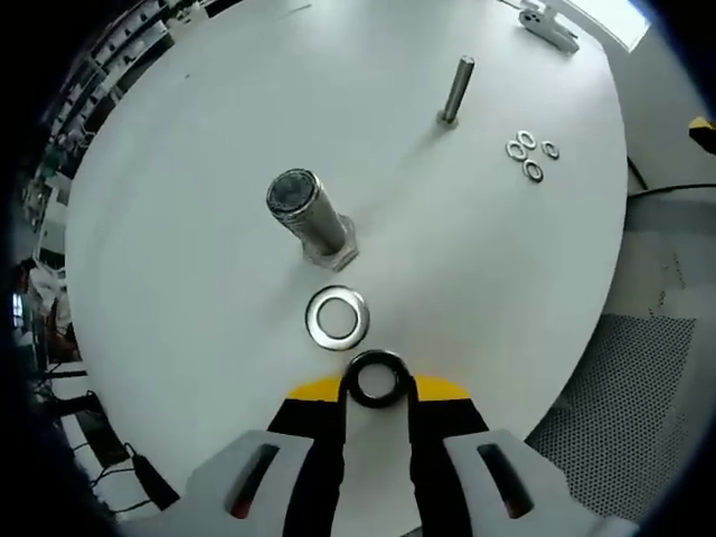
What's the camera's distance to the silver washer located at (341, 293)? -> ~13.3 cm
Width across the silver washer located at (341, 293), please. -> ~3.6 cm
